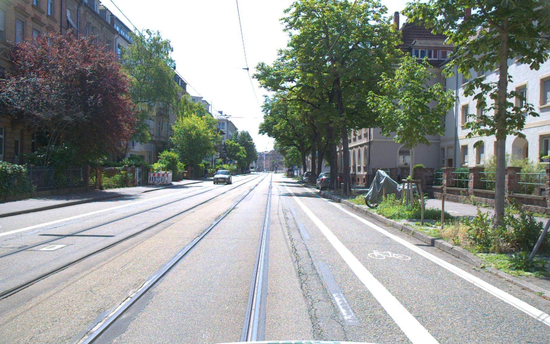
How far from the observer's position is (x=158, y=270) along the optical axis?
7.13 metres

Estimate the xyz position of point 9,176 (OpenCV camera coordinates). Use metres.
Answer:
(-11.34, 0.29, 19.46)

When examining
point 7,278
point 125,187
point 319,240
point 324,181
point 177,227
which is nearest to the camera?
point 7,278

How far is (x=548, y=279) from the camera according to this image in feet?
23.0

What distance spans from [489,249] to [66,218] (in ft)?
39.2

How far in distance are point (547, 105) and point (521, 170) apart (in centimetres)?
975

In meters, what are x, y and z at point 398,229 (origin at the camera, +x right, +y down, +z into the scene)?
(3.35, 1.63, 13.04)

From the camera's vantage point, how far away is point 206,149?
6746cm

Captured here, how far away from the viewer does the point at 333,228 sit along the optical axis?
42.2 ft

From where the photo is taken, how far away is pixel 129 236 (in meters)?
10.6

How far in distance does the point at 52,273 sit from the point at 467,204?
17410 mm

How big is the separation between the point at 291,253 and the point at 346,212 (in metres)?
9.79

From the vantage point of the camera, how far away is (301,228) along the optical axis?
41.5 feet

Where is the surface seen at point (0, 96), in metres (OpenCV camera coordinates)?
(-14.70, -3.67, 24.37)

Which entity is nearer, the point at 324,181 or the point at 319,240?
the point at 319,240

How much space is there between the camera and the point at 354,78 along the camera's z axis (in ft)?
97.7

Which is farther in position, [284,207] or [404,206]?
[284,207]

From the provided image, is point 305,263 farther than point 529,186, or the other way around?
point 529,186

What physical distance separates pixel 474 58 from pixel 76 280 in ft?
32.1

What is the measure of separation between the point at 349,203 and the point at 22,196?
14.9 m

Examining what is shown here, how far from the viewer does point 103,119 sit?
25.7m

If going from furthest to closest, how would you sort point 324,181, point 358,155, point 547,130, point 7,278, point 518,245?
1. point 358,155
2. point 324,181
3. point 547,130
4. point 518,245
5. point 7,278

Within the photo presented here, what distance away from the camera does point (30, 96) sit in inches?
917
